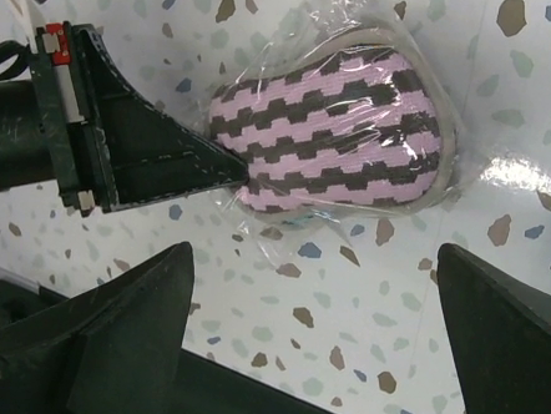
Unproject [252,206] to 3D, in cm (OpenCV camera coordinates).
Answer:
(-1.4, 0.0, 30.7)

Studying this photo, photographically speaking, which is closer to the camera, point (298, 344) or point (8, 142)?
point (8, 142)

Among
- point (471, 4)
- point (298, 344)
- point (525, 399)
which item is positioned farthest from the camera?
point (298, 344)

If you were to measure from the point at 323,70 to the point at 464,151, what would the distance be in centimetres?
10.0

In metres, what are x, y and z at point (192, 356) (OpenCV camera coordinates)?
(-0.074, 0.134, 0.453)

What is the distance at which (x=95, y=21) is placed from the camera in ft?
1.25

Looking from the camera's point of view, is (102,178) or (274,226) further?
(274,226)

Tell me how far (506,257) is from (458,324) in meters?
0.18

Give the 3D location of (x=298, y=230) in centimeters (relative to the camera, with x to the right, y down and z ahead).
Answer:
(1.7, 1.6, 35.1)

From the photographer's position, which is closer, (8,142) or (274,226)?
(8,142)

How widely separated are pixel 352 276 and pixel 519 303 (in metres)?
0.25

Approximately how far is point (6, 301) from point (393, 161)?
49.5cm

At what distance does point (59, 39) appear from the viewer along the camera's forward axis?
0.25 m

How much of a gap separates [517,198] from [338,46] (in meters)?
0.13

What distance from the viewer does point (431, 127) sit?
0.725ft

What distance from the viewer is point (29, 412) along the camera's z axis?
0.224 ft

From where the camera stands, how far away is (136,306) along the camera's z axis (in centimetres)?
10.5

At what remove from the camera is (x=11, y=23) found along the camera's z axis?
1.405ft

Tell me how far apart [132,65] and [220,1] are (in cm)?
9.4

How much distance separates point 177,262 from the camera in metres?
0.13

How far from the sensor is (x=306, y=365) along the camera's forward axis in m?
0.39

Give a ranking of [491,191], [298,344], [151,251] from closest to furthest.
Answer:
[491,191]
[298,344]
[151,251]

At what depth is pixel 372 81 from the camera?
22.4 centimetres
